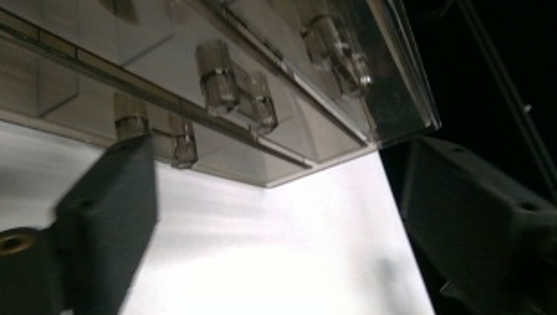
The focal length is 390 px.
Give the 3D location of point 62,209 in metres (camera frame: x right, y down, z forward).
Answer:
(-0.035, 0.009, 0.062)

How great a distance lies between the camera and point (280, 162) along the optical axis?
20.2 cm

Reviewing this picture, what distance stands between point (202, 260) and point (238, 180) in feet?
0.187

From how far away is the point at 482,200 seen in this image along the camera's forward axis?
0.253 ft

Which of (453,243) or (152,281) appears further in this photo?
(152,281)

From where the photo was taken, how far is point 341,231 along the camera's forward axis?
1.179ft

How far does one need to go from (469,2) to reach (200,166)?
1271 millimetres

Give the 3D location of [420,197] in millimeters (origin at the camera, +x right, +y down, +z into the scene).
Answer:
(34, 9, 97)

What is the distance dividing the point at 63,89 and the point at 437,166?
0.095m

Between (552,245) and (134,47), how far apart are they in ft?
0.307

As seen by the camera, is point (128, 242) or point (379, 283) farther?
point (379, 283)

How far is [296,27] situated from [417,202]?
5.3cm

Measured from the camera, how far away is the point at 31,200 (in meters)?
0.108

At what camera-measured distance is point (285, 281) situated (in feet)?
0.762

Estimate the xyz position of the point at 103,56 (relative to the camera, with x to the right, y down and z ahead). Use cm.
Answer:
(-4.3, -2.5, 9.1)

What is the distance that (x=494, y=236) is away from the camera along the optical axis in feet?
0.245

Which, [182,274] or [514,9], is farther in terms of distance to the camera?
[514,9]

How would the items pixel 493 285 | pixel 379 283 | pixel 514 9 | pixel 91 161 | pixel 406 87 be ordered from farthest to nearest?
pixel 514 9 > pixel 379 283 > pixel 406 87 > pixel 91 161 > pixel 493 285

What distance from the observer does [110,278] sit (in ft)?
0.222

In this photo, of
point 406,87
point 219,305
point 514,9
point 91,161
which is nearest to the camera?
point 91,161

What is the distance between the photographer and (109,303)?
0.068 m

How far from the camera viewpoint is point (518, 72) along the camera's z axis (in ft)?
3.729

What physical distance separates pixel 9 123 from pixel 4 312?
84 millimetres
